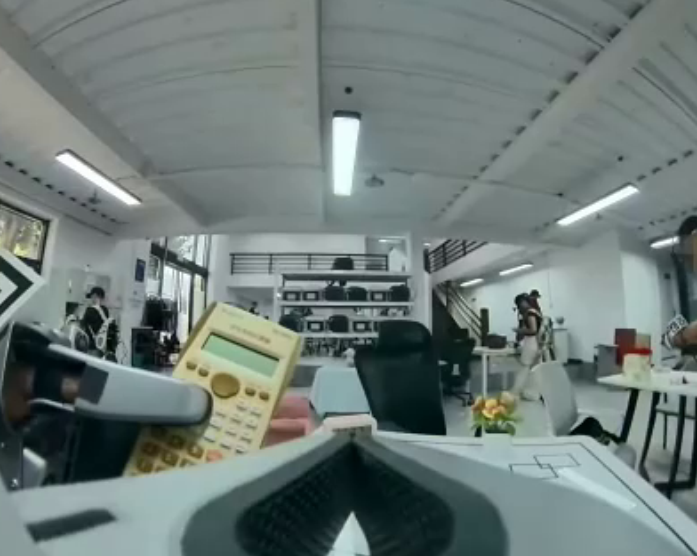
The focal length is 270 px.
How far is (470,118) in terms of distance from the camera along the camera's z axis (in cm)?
213.4

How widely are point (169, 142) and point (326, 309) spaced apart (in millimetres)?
2702

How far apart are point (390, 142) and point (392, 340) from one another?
209.9 centimetres

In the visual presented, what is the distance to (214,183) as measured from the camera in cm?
310.2

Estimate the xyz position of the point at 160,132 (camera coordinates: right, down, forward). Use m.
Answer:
(-1.751, -1.407, 2.111)

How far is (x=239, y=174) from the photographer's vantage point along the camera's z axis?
2951mm

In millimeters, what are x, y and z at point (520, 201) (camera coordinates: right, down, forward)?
(2459, -1156, 3446)

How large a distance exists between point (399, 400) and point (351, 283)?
8.963 ft

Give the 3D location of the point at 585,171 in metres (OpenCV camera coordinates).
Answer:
(2.827, -1.366, 2.516)

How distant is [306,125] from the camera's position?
88.37 inches

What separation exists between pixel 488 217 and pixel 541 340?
208.5 cm

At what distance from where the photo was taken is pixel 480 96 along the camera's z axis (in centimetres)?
187.4

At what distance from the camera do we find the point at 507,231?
14.159ft

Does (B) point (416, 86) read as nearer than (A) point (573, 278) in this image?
Yes

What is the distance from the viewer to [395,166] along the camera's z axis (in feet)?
9.68

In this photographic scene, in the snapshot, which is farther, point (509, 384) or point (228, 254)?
point (228, 254)

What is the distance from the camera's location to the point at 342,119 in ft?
5.79

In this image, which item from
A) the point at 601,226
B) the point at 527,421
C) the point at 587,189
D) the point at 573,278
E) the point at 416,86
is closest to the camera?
the point at 416,86

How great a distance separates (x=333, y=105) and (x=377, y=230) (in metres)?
2.31

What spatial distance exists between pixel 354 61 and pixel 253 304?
402.3 centimetres

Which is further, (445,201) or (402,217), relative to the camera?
(402,217)

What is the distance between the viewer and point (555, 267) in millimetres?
4491

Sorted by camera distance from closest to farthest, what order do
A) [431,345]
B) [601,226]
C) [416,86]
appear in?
[431,345] < [416,86] < [601,226]
